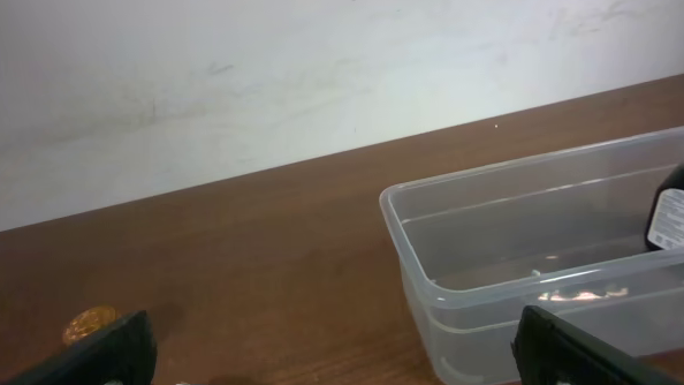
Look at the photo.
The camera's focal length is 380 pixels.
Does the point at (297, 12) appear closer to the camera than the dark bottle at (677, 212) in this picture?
no
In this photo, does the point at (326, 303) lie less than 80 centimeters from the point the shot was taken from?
yes
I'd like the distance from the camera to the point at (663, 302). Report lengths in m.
The point at (663, 302) sits about 0.218 meters away.
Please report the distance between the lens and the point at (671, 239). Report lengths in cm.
The depth is 29.2 centimeters.
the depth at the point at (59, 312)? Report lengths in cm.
About 38.9 centimeters from the camera.
